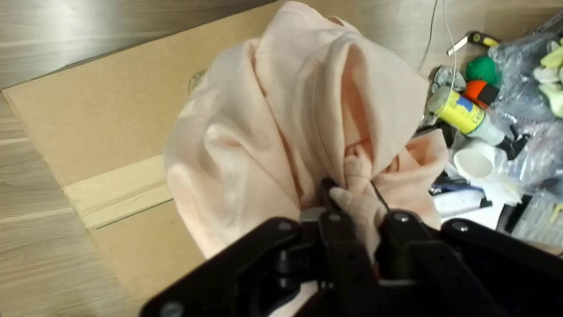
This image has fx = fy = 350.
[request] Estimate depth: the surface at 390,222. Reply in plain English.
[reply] About 4.9 inches.
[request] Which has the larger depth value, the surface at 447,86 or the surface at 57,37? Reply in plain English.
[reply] The farther one is the surface at 447,86.
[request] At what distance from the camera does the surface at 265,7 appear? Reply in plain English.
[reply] Estimated at 17.7 inches.
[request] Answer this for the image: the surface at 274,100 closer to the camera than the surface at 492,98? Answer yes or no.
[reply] yes
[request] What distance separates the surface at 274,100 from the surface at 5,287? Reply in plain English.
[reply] Roughly 36.6 inches.
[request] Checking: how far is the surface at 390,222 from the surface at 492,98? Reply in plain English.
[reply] My estimate is 31.6 inches.
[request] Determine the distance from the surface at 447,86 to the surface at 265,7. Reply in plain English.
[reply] Just about 21.1 inches.
